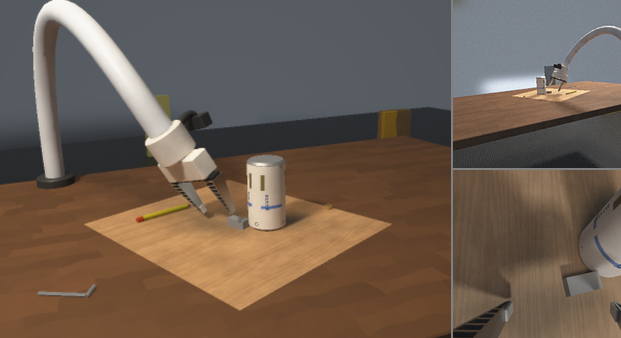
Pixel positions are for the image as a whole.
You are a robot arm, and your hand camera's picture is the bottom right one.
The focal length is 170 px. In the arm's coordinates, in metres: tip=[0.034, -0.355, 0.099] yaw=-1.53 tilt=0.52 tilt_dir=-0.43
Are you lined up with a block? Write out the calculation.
Block: at (582, 283)
Spot straight below the gripper: (554, 306)
Error right in the image ≈ 0.024 m
Error up in the image ≈ 0.022 m
Image right, in the arm's axes = (cos(yaw), sin(yaw)) = (cos(-1.53), sin(-1.53)) = (0.041, -0.999)
Image up, in the arm's axes = (-sin(yaw), cos(yaw)) = (0.999, 0.041)
Move = error right × image right + error up × image up = 0.024 × (0.041, -0.999) + 0.022 × (0.999, 0.041) = (0.023, -0.023) m
Target = tip + move = (0.034, -0.355) + (0.023, -0.023) = (0.057, -0.378) m
Length of the move = √(0.023² + (-0.023)²) = 0.033 m
Lined up (within 0.02 m)? 0.033 ≥ 0.02, so no
